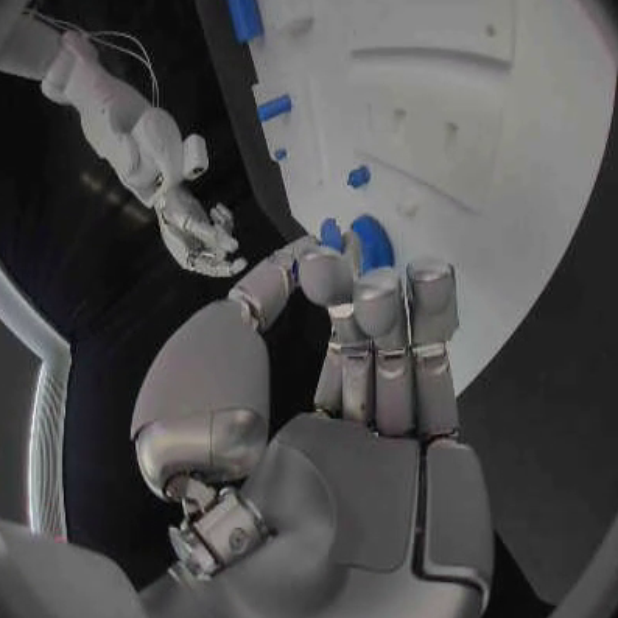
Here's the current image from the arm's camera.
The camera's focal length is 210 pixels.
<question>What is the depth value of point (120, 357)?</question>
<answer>Its depth is about 89.2 cm.</answer>
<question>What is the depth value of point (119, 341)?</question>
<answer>Its depth is about 94.4 cm.</answer>
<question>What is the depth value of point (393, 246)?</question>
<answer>Its depth is about 18.8 cm.</answer>
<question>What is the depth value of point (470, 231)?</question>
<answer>Its depth is about 10.9 cm.</answer>
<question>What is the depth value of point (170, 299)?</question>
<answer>Its depth is about 99.7 cm.</answer>
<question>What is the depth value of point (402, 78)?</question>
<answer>Its depth is about 9.0 cm.</answer>
